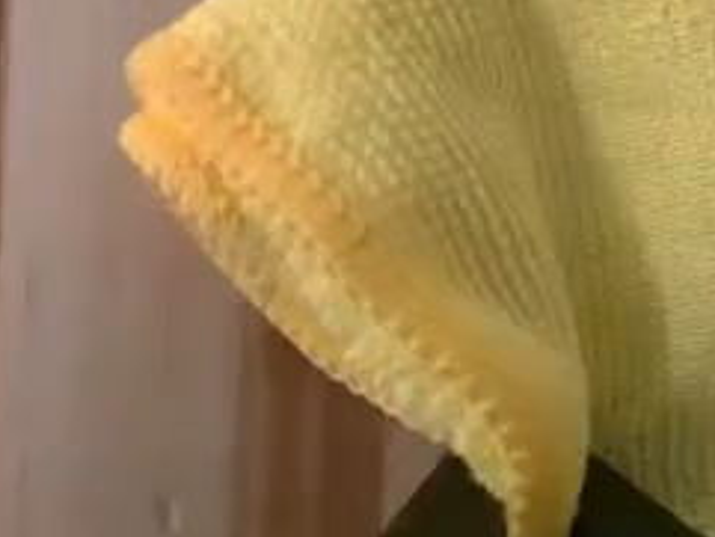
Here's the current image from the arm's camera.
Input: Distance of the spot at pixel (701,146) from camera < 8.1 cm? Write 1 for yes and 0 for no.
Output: 0
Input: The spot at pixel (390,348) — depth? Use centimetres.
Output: The spot at pixel (390,348) sits about 9.0 cm away.
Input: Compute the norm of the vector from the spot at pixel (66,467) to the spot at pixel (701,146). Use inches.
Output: Best guess: 3.1 in.
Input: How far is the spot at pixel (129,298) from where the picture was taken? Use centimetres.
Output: The camera is 10.7 cm from the spot at pixel (129,298).
